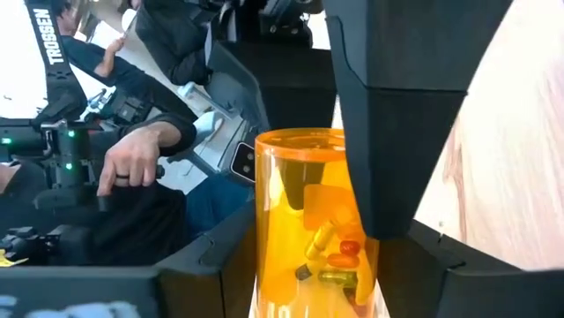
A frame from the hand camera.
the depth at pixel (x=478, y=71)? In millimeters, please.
222mm or so.
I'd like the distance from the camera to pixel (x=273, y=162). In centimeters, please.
7.8cm from the camera.
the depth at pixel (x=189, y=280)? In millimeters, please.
Maybe 45mm.
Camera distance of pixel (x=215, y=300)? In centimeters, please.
Close to 5.7cm.
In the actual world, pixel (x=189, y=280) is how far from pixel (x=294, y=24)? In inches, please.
That's roughly 4.8in.
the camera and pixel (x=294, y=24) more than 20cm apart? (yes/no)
no
